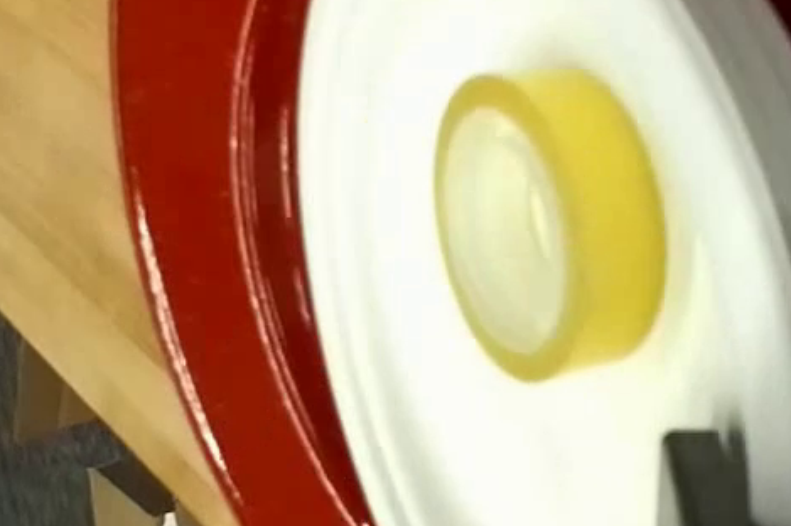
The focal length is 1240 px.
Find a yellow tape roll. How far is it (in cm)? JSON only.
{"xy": [552, 241], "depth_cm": 18.3}
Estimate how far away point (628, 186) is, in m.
0.178
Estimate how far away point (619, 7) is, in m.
0.150
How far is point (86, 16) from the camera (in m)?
0.350
